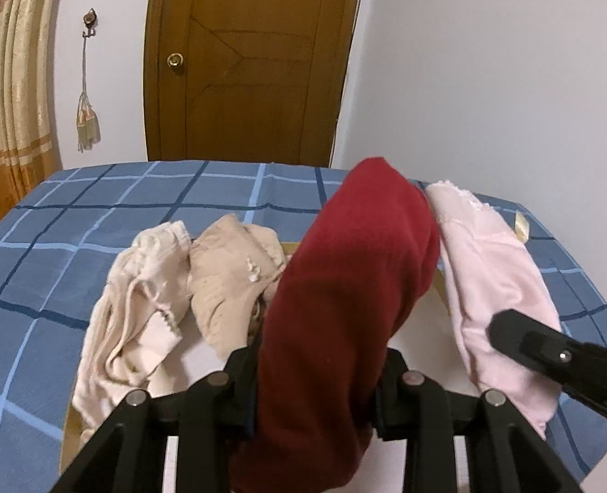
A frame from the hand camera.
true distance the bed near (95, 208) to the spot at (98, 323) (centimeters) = 28.8
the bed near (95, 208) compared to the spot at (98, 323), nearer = spot at (98, 323)
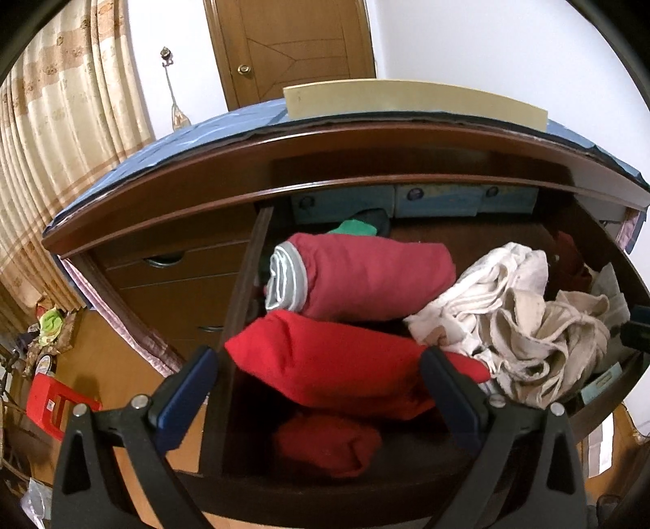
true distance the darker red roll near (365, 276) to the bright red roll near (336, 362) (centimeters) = 7.3
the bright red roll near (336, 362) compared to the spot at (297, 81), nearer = bright red roll near (336, 362)
